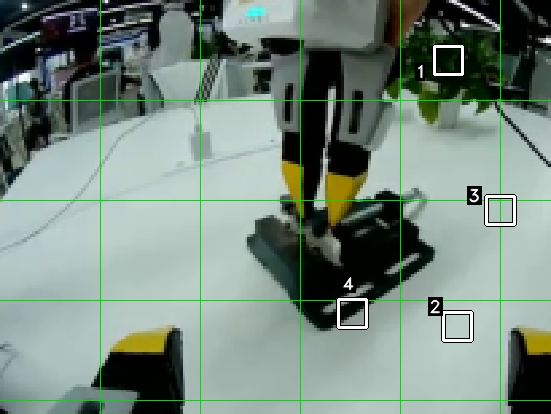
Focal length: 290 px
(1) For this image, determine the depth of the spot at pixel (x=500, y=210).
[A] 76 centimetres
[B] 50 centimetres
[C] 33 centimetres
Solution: C
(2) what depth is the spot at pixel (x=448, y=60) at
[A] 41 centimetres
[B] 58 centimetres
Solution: B
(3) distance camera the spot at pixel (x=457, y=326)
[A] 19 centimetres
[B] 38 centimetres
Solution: A
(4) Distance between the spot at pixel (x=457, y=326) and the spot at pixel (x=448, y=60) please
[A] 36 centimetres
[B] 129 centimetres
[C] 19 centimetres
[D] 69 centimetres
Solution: D
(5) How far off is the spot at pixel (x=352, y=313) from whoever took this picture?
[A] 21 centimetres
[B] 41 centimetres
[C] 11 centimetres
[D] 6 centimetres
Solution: A
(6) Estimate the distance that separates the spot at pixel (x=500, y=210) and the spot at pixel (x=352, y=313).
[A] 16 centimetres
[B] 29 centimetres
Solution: B
